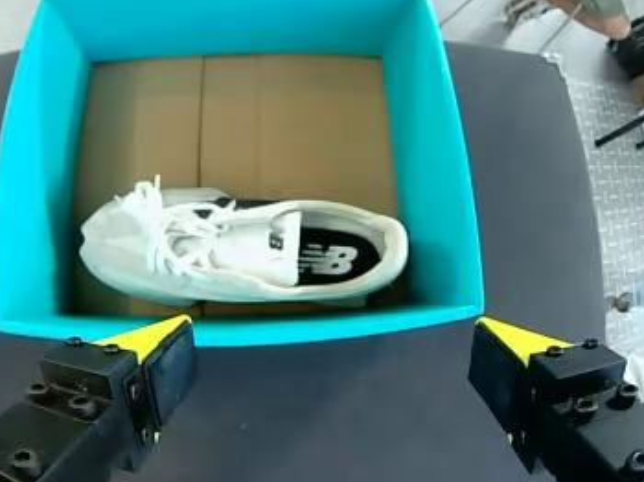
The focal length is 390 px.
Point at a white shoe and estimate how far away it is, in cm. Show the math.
Location: (245, 249)
Endpoints: (238, 302), (249, 207)
Size in the image = √((249 − 238)² + (302 − 207)²) = 96 px
Actual size ≈ 7.2 cm
Depth = focal length × actual size ÷ size in the image = 390 × 7.2 ÷ 96 = 29.2 cm
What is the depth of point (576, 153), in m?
0.495
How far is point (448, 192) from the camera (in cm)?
31.0
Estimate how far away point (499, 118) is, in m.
0.479
